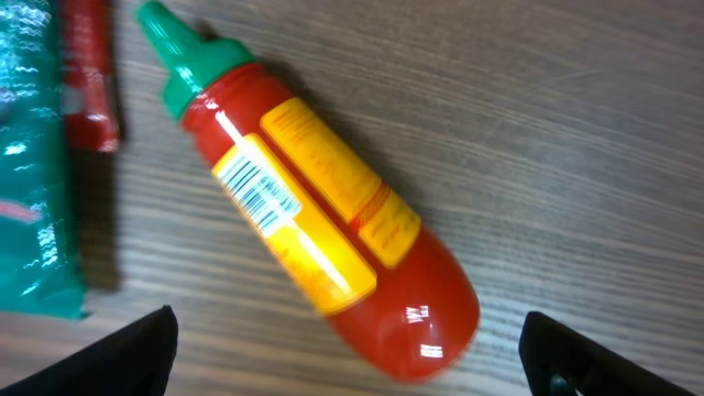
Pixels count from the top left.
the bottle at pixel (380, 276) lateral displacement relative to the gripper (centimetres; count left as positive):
-1.1
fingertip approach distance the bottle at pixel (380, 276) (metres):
0.032
